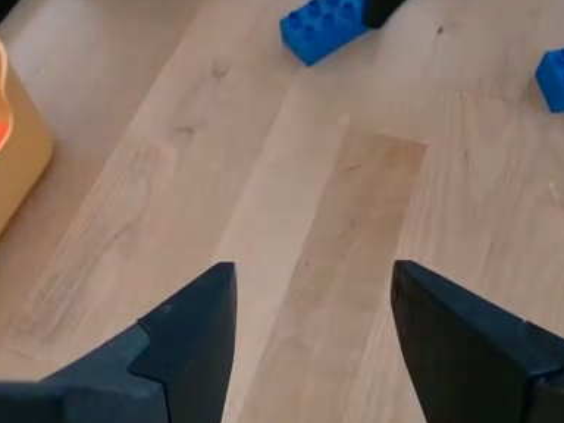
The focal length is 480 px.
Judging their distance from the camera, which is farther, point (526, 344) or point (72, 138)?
point (72, 138)

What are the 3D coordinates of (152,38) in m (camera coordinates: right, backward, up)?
(-0.097, -0.348, 0.128)

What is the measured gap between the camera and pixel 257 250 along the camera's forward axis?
0.266 m

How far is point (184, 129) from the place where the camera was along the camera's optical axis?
1.013ft

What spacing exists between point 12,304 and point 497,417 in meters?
0.273

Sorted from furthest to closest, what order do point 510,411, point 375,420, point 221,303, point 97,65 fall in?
point 97,65 → point 375,420 → point 221,303 → point 510,411

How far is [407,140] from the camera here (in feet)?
0.938

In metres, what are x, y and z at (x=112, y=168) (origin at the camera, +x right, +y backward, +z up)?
(-0.109, -0.302, 0.028)

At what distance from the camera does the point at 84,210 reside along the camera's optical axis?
290 mm

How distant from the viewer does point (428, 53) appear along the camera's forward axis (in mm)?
312

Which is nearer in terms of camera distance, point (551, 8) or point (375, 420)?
point (375, 420)

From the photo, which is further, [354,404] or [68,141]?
[68,141]

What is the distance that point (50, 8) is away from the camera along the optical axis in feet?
1.237

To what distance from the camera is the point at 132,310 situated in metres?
0.257

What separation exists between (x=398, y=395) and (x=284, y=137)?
16.0cm

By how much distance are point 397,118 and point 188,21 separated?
0.174 meters

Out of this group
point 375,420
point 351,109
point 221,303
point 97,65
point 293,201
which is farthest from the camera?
point 97,65

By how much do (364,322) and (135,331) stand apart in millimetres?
186

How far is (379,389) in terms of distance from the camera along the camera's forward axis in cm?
22.8

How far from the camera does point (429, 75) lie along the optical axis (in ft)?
0.999

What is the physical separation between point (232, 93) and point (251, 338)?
16.2 cm

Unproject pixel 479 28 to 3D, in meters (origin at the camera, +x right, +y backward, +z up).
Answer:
(0.131, -0.316, 0.122)

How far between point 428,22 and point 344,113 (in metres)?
0.094
